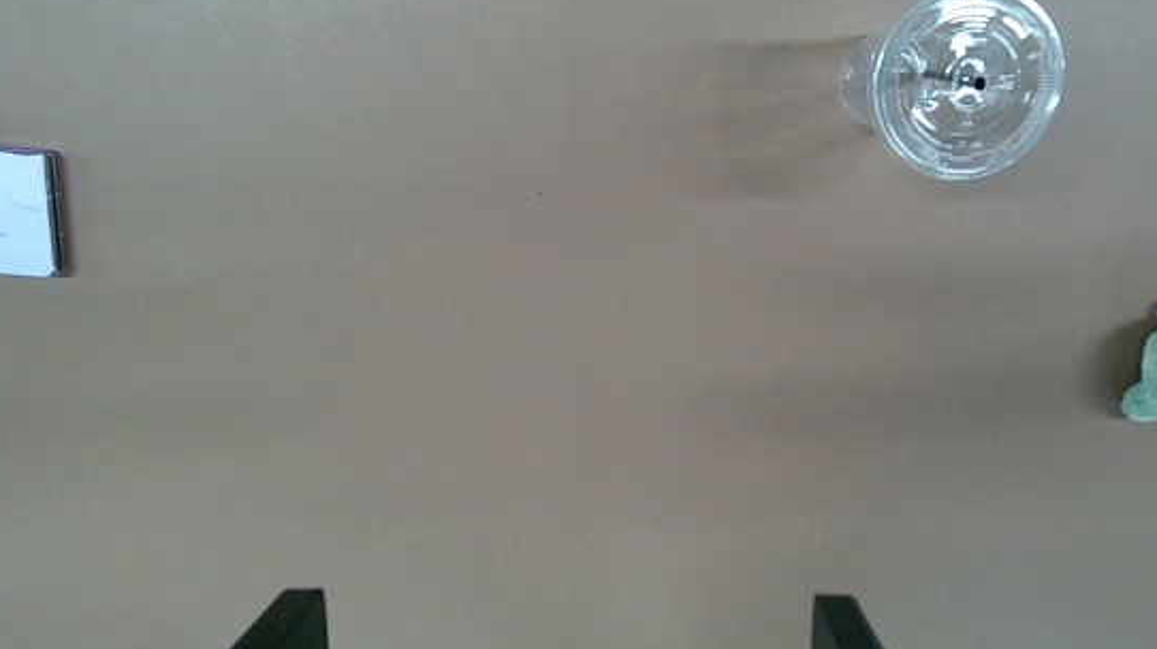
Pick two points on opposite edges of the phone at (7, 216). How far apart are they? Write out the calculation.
Real size ≈ 8.7 cm
Edges: (7, 148), (7, 276)
Size in pixels = 276 − 148 = 128 px
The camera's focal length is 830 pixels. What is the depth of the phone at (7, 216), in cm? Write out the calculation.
Depth = focal length × real size / size in pixels = 830 × 8.7 / 128 = 56.4 cm
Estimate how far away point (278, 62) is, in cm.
54.5
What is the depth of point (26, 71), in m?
0.541
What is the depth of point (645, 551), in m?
0.656
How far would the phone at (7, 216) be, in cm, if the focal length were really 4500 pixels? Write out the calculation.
Depth = focal length × real size / size in pixels = 4500 × 8.7 / 128 = 305.9 cm
